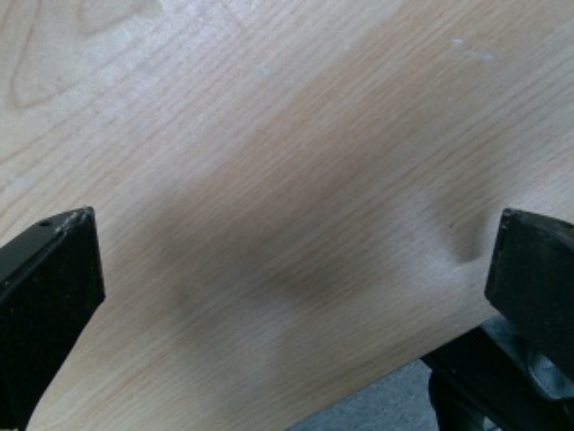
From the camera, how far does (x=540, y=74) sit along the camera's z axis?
0.09 m

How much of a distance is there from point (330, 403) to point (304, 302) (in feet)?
0.13

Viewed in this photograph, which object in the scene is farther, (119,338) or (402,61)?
(119,338)

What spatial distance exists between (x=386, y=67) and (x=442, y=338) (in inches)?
3.09

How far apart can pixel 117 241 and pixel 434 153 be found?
9.1 cm

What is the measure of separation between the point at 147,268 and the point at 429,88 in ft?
0.30

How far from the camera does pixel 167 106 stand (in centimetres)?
9.9

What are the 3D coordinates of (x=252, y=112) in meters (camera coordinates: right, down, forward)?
(-0.009, -0.026, 0.099)

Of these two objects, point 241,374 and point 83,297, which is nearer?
point 83,297

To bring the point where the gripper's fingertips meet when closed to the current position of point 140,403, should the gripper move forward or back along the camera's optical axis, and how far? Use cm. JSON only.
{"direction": "forward", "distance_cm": 2.3}

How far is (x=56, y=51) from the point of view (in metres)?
0.10

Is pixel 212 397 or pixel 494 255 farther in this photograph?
pixel 212 397

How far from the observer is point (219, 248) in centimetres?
11.2

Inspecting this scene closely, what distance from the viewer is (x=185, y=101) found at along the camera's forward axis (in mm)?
98

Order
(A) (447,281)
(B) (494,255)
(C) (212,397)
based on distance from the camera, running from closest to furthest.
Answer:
(B) (494,255) < (A) (447,281) < (C) (212,397)

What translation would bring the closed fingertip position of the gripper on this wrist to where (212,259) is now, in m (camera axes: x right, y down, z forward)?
(-0.022, 0.011, 0.001)

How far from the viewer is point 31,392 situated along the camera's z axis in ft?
0.20

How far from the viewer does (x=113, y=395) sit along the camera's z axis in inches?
5.31

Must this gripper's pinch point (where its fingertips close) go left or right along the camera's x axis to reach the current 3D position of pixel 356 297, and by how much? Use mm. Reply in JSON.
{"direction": "right", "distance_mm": 20}

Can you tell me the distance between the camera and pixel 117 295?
0.12 metres

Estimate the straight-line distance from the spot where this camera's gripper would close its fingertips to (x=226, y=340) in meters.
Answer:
0.04

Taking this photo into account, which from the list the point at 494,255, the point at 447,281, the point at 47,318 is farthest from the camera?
the point at 447,281

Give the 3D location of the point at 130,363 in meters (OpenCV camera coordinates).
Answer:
(-0.054, 0.051, 0.129)

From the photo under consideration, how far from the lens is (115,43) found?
9.4 cm

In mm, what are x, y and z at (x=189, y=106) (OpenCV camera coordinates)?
(-25, -28, 99)

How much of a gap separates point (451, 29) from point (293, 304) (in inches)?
3.20
